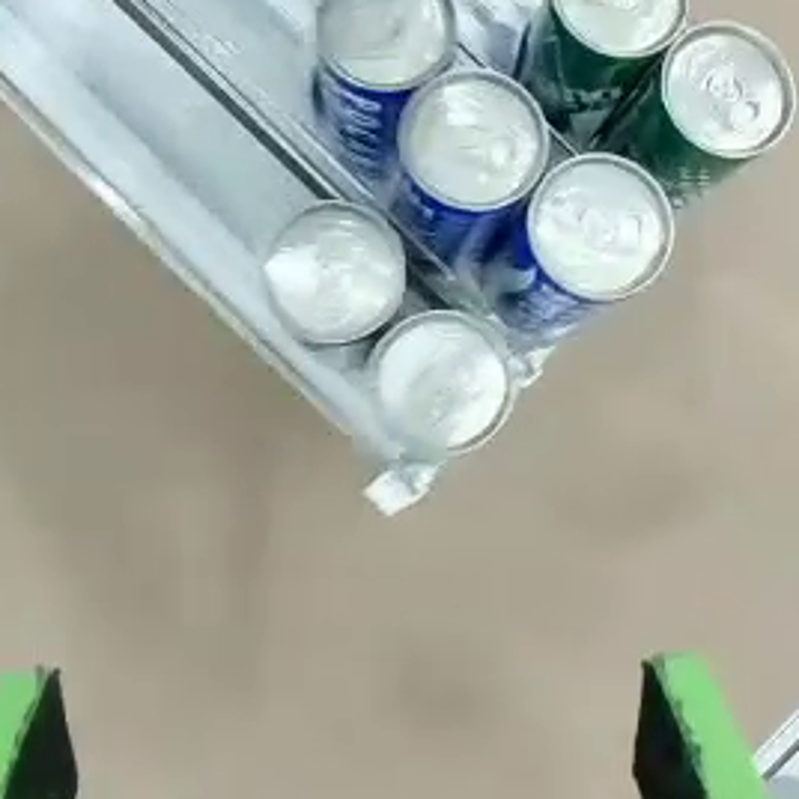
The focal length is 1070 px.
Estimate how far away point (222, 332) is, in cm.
50.6
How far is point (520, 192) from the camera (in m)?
0.364
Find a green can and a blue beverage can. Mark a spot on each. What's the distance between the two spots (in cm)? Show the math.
Green can: at (612, 10), depth ≈ 37.0 cm
Blue beverage can: at (475, 138), depth ≈ 36.6 cm
Offset across the image ≈ 7.2 cm
Depth offset = 37.0 - 36.6 = 0.4 cm
Distance = √(offset across the image² + depth offset²) = √(7.2² + 0.4²) = 7.2 cm
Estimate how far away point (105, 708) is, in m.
0.494
